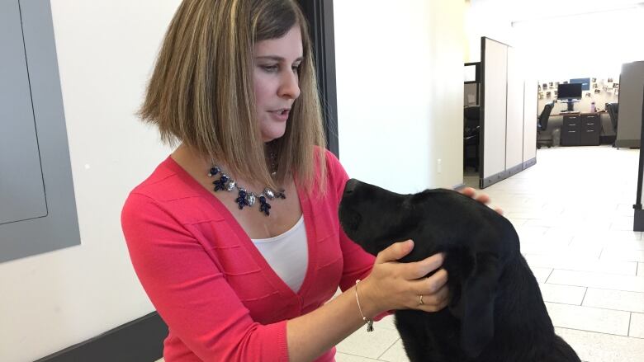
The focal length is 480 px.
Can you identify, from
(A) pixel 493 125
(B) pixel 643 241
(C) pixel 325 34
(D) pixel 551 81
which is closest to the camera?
(C) pixel 325 34

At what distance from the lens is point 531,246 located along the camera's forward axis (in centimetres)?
352

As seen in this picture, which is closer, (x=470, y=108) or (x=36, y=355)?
(x=36, y=355)

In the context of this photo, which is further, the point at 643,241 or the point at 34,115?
the point at 643,241

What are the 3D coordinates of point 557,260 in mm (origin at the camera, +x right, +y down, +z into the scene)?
(1560, 530, 3182)

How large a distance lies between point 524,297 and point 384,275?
0.99 ft

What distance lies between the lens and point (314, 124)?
3.97ft

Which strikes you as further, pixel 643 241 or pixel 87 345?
pixel 643 241

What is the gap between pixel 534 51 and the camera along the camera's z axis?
40.0ft

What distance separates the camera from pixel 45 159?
1.68 metres

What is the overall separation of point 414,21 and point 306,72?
3437 millimetres

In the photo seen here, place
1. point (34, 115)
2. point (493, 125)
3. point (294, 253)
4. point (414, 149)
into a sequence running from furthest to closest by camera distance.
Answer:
point (493, 125) → point (414, 149) → point (34, 115) → point (294, 253)

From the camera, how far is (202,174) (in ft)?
3.28

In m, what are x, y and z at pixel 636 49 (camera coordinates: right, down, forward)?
(7.30, -3.05, 11.17)

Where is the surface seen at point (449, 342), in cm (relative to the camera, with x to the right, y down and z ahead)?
(25, 31, 92)

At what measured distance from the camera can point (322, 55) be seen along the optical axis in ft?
9.36

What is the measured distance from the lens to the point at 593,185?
605 centimetres

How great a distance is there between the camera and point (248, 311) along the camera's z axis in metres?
0.92

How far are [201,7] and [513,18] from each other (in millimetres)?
12329

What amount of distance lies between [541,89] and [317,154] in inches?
519

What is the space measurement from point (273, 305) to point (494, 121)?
18.9ft

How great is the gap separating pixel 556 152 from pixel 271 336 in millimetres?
11138

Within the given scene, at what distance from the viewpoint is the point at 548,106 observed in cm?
1118
